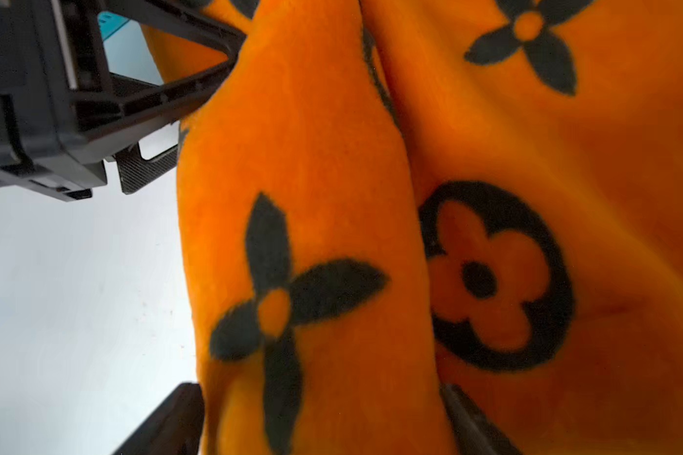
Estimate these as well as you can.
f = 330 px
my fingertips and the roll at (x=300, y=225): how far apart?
48 millimeters.

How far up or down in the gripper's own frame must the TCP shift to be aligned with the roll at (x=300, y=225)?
Up: 45 millimeters.

